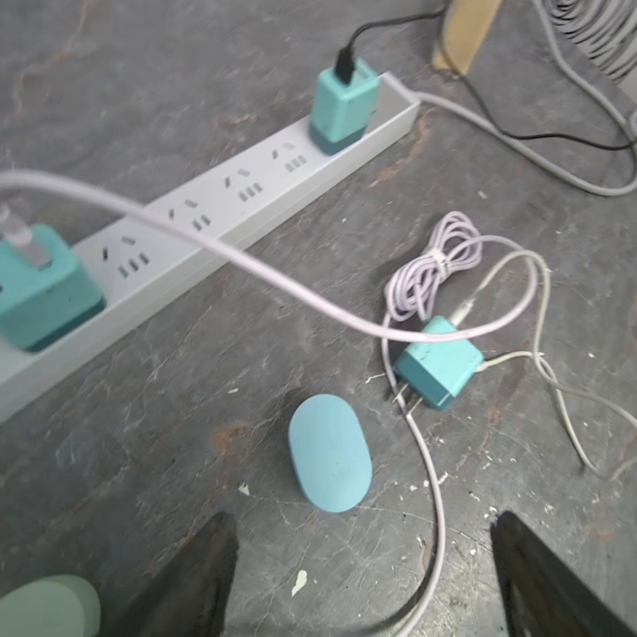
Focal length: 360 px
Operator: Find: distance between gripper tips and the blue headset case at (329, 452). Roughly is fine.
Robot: 4 in
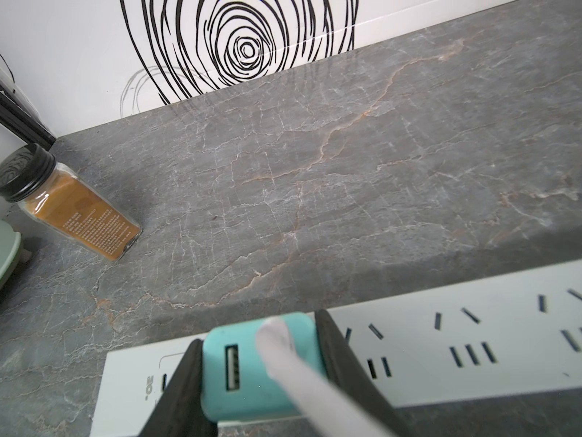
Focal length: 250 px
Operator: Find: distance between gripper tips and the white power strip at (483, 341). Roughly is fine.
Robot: 4 in
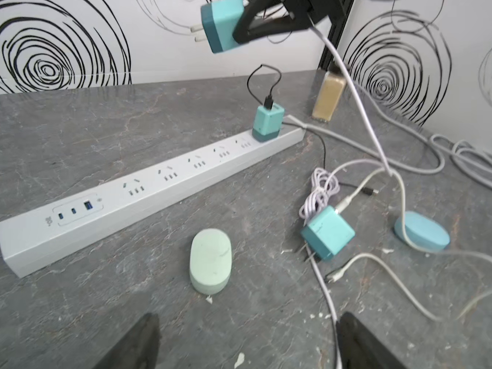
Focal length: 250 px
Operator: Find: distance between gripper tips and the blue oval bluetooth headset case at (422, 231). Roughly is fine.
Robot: 12 in
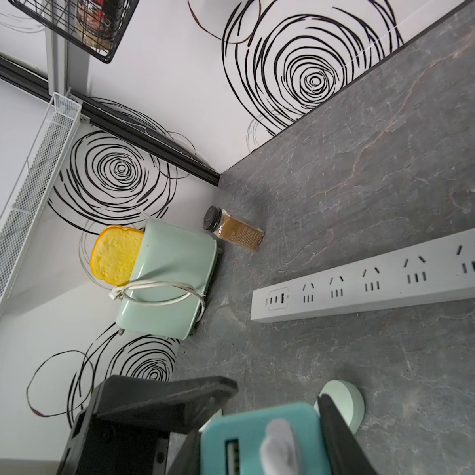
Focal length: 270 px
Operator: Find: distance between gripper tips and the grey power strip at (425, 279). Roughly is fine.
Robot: 8 in
